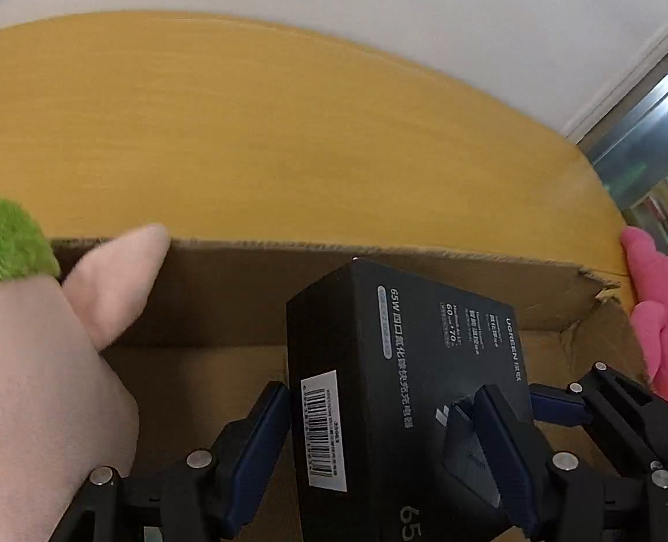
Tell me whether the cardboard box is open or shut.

It is open.

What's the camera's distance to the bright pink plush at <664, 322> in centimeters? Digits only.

30.3

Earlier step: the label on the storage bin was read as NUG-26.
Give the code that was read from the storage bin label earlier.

NUG-26

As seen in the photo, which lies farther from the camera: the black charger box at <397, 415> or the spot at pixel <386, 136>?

spot at pixel <386, 136>

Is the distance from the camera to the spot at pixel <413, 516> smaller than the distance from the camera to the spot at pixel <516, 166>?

Yep.

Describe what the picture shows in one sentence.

A black UGREEN charger box sits between dark gripper fingers in a cardboard box on a yellow wooden table, with a pale pink plush with a green top on the left and a bright pink object at the right edge.

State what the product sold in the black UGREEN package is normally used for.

It is used to charge electronic devices such as phones and laptops.

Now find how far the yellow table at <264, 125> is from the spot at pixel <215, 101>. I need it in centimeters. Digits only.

5.9

